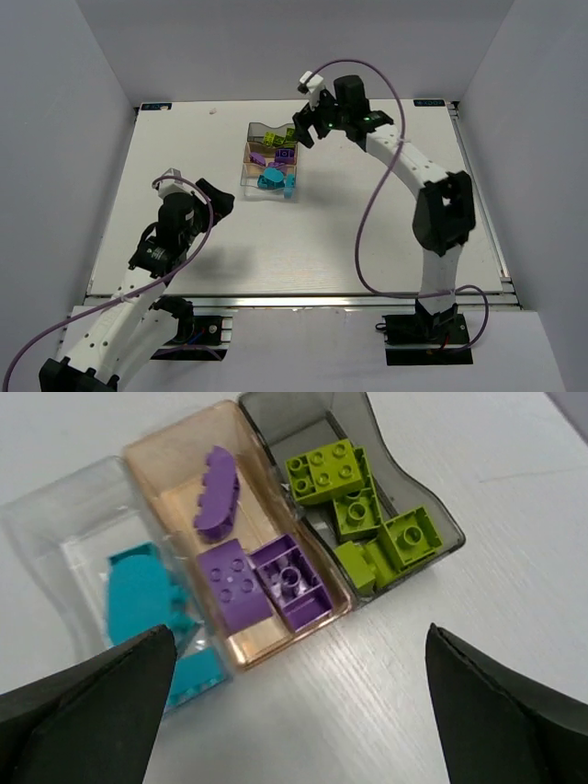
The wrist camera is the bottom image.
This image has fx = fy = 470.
What is the remaining forward travel for the fingers to reach the smoky grey bin seen at (x=365, y=433) (meters)?
0.219m

What is the remaining forward travel for the fingers to reach the amber bin seen at (x=172, y=471) (meters)?
0.194m

Can you see if the amber bin seen at (x=172, y=471) is left of the fingertips?
yes

Is the arm lined up on the smoky grey bin seen at (x=365, y=433), give or take 0.032m?
no

